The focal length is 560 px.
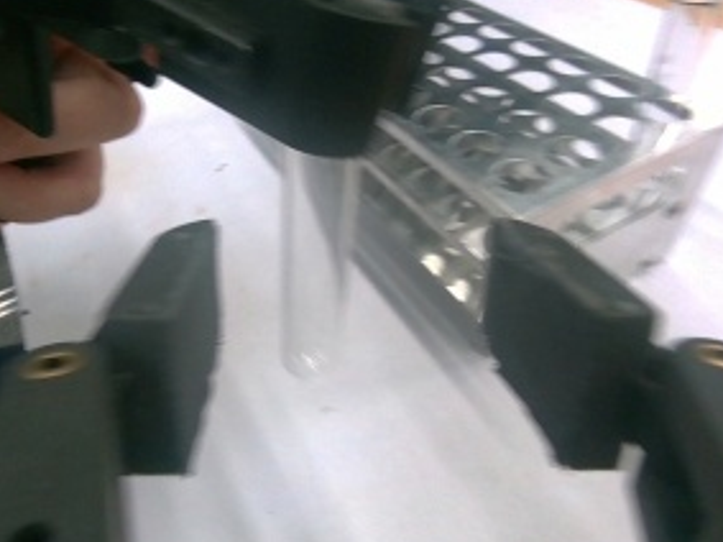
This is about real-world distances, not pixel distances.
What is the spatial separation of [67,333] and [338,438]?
0.140 metres

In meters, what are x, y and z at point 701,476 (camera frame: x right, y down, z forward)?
(0.037, 0.023, 0.064)

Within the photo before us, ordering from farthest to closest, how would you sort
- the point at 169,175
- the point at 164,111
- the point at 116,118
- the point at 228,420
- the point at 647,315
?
the point at 164,111, the point at 169,175, the point at 228,420, the point at 116,118, the point at 647,315

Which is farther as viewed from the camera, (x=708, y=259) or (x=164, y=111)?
(x=164, y=111)

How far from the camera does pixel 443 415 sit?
0.705 feet

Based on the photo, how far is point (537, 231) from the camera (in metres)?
0.100

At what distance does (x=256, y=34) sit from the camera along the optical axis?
8.2 cm

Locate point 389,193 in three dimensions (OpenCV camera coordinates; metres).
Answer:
(0.012, -0.036, 0.257)

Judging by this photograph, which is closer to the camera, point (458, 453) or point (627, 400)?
point (627, 400)

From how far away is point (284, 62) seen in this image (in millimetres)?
81

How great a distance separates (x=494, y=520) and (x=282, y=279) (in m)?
0.138

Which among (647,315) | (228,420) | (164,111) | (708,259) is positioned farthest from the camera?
(164,111)

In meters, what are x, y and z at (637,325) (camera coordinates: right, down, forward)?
(0.037, 0.007, 0.078)

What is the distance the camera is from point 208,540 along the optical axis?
0.184 meters

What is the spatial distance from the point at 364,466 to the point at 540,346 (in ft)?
0.421

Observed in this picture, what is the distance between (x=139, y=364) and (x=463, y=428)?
0.160 m

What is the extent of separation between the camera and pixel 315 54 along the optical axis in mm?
79

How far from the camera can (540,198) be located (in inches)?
7.34

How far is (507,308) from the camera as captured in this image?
9.8 cm

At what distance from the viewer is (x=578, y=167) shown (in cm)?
19.6

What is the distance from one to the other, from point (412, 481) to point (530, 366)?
0.119 m

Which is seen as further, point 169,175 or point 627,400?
point 169,175

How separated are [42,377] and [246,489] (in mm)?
145
